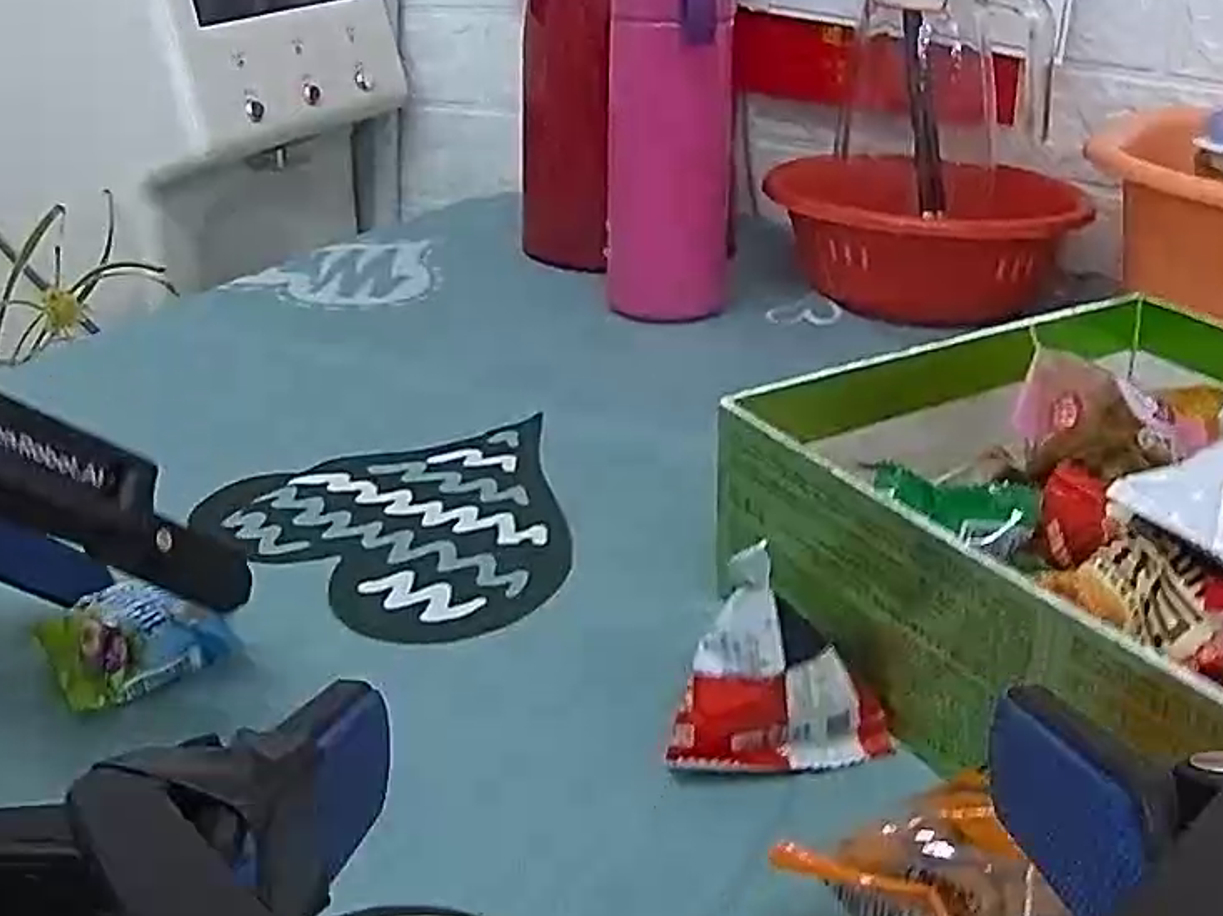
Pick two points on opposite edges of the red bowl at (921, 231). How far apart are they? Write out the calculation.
Actual size ≈ 13.9 cm
Edge pixels: (791, 228), (1059, 255)
Size in pixels = √((1059 − 791)² + (255 − 228)²) = 269 px
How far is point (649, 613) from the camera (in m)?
0.379
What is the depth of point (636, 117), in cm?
59.7
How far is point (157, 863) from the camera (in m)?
0.073
